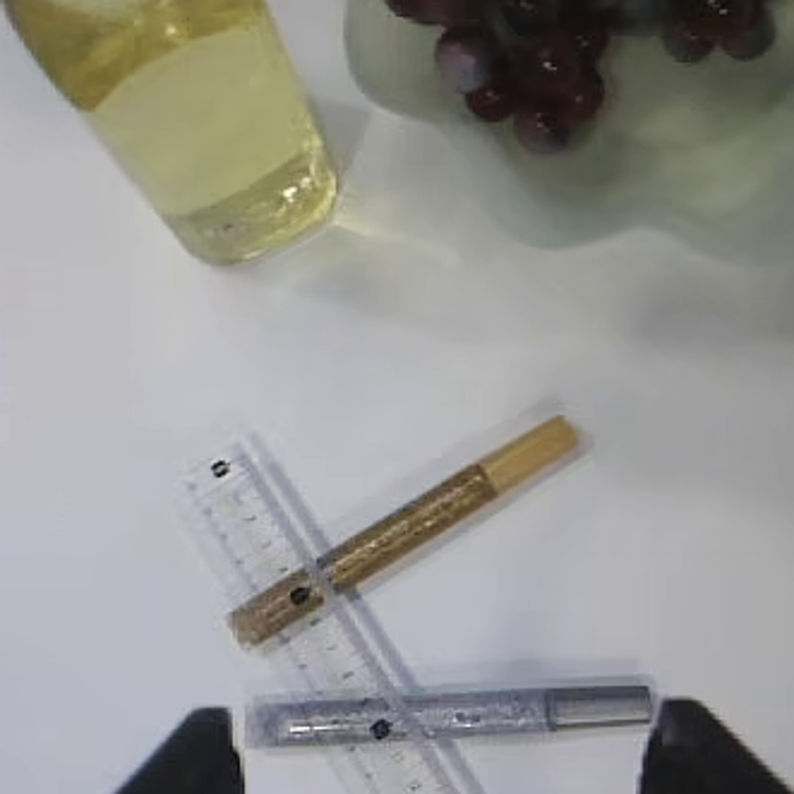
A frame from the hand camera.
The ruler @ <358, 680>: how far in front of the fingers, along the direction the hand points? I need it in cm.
22.4 centimeters.
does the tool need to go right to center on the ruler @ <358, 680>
No.
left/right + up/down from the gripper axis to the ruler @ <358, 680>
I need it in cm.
Left: 2.1 centimeters / down: 14.2 centimeters.
